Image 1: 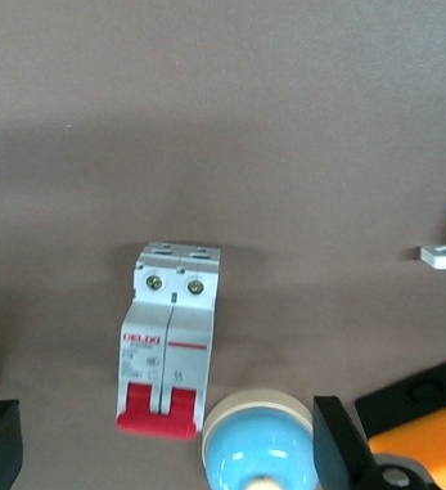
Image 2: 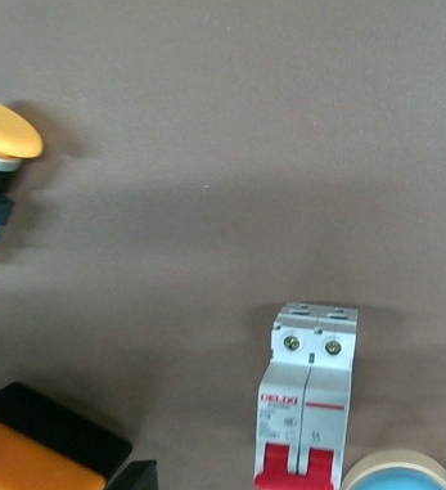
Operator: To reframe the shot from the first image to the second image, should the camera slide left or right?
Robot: left
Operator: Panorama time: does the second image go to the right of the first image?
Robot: no
